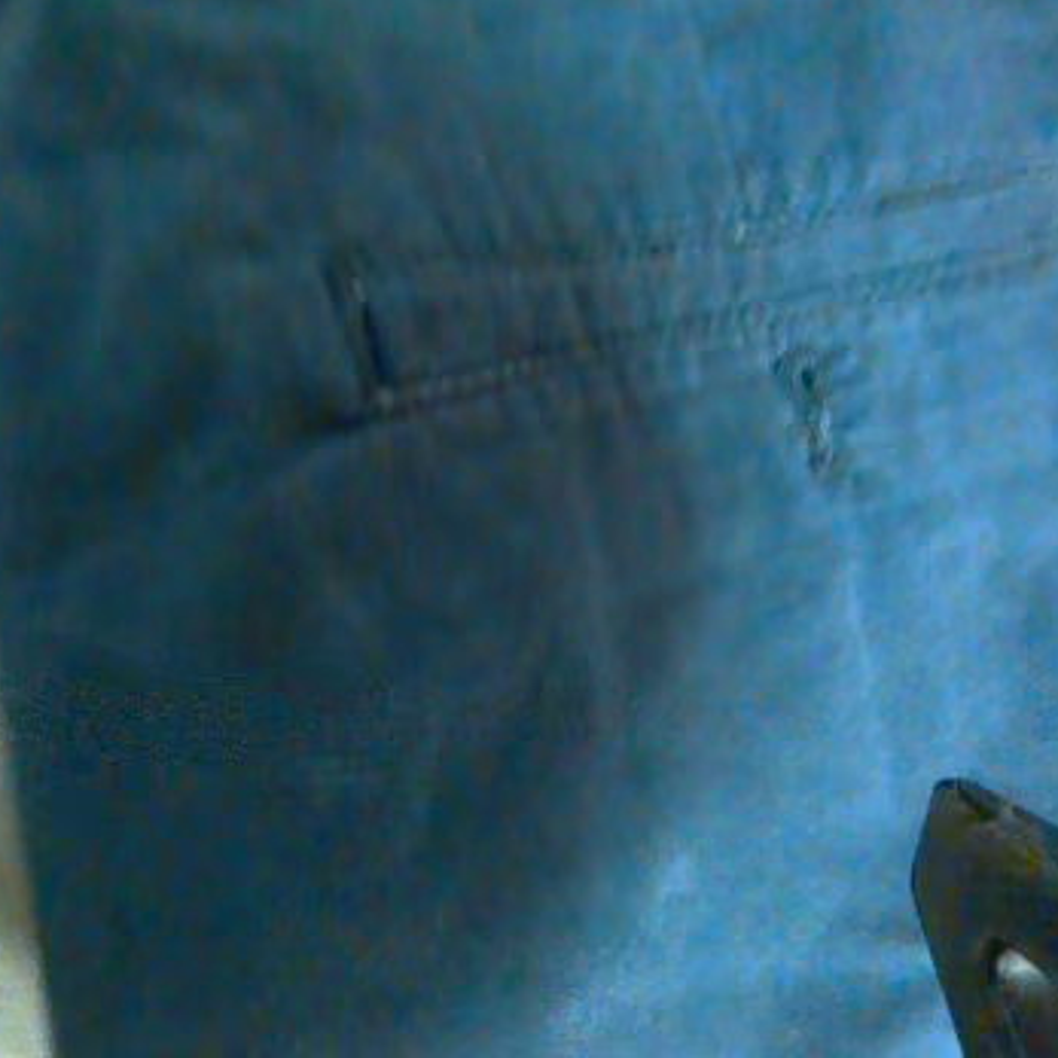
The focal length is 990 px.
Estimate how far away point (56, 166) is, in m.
0.104
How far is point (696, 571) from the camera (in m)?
0.132
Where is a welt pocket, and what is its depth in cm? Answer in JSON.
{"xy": [480, 324], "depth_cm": 12.0}
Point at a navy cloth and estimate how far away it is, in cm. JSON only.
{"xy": [641, 446], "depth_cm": 12.9}
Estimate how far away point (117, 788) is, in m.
0.101
